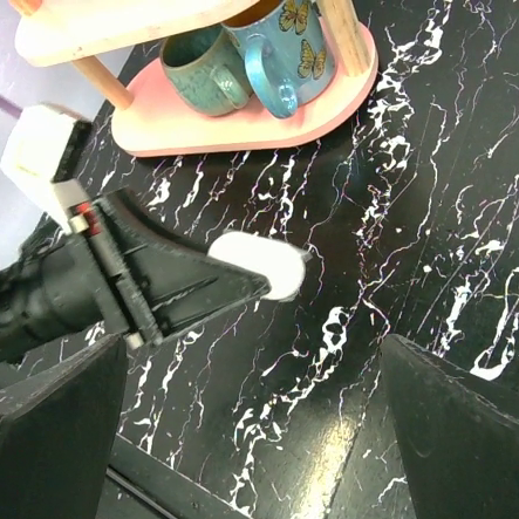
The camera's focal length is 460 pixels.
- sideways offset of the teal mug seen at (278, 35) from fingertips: Right by 25mm
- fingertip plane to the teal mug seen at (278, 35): 370mm
